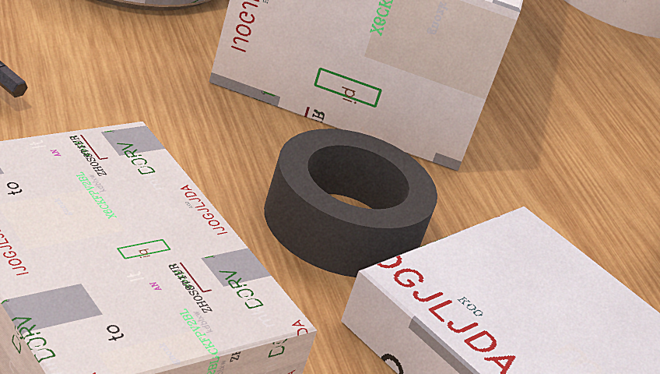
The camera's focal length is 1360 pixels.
the roll of tape depth from viewpoint: 0.43m.
the roll of tape width, estimated: 0.05m.
